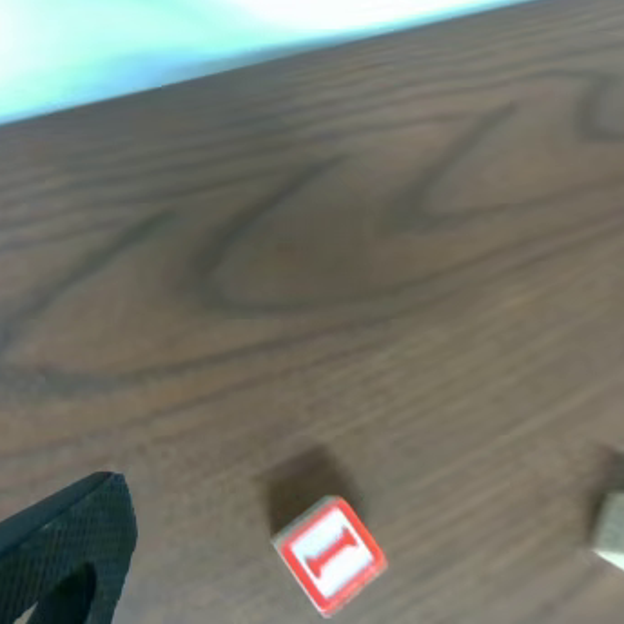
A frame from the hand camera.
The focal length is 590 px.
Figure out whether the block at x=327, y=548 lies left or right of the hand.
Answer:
Left.
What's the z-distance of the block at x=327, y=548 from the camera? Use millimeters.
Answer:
Roughly 216 mm.
